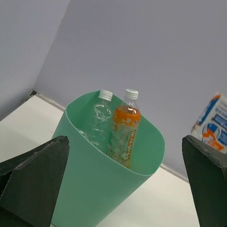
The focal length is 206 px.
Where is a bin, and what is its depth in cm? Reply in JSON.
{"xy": [96, 198], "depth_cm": 37.0}
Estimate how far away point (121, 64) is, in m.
0.72
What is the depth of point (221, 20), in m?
0.62
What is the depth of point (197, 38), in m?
0.66
